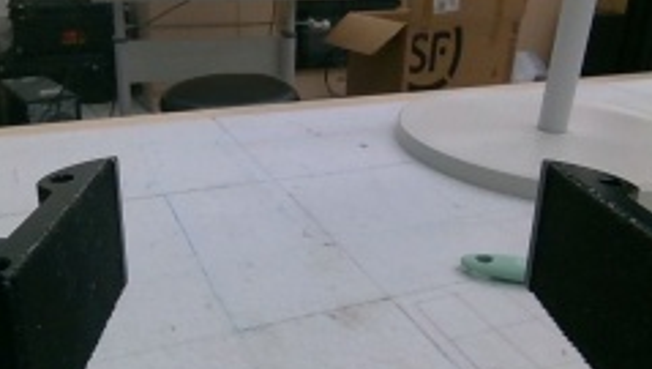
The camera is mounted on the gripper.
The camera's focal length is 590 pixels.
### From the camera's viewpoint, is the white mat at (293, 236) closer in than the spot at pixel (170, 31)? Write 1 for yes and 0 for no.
1

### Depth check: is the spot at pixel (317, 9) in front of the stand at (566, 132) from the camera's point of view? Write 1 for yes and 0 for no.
0

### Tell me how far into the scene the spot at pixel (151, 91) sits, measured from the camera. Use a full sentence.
The camera sees the spot at pixel (151, 91) at a depth of 2.141 m.

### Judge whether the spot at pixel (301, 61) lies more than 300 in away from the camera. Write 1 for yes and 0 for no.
0

